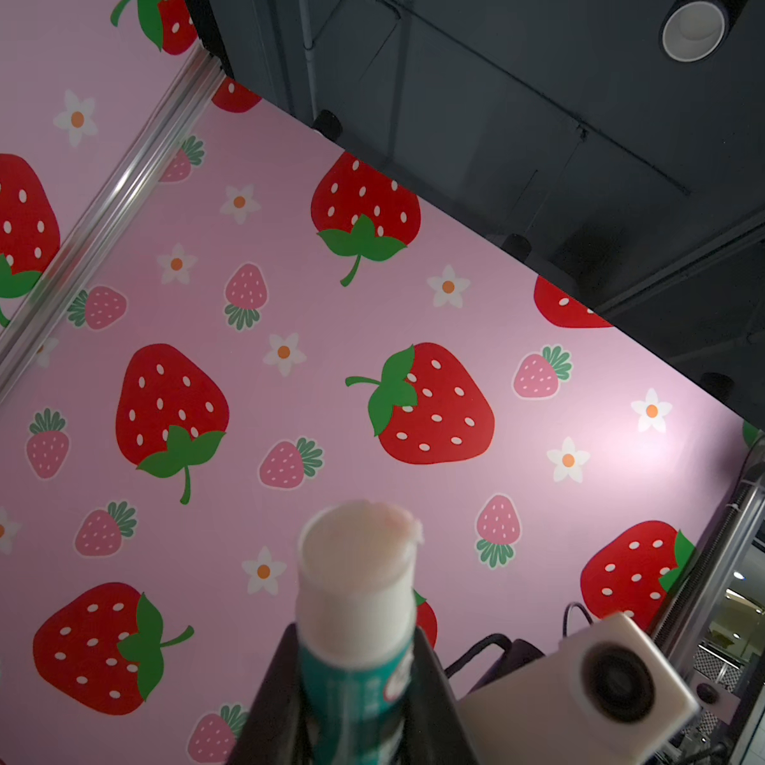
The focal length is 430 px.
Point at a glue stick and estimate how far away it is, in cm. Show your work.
Position in the image: (361, 540)
Edges: (297, 630), (412, 637)
Span in the image = sqrt((412 - 297)^2 + (637 - 630)^2) = 115 px
Actual span ≈ 1.9 cm
Depth = focal length * actual span / span in the image = 430 * 1.9 / 115 = 7.1 cm
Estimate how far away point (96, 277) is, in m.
0.647
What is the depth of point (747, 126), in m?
1.897
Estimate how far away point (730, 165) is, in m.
2.073
